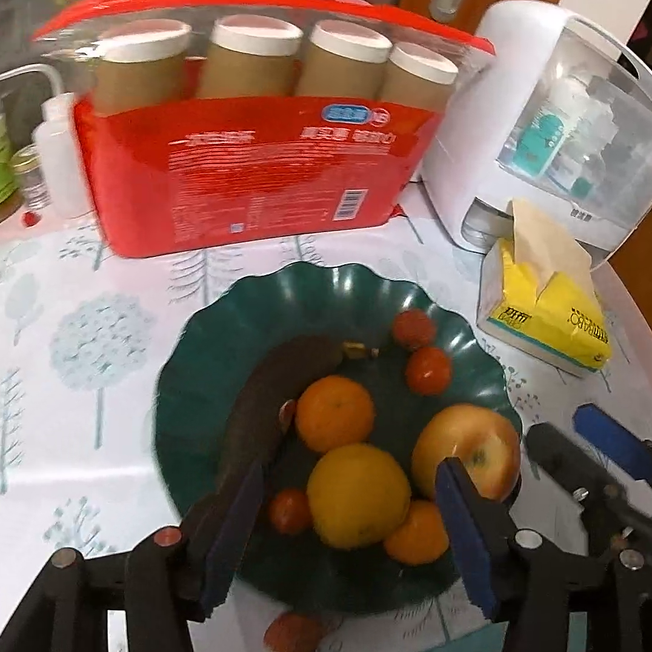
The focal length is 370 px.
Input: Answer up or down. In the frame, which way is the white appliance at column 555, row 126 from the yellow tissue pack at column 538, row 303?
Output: up
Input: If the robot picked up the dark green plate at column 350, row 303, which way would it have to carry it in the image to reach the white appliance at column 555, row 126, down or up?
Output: up
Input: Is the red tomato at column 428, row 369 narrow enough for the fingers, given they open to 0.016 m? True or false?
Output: false
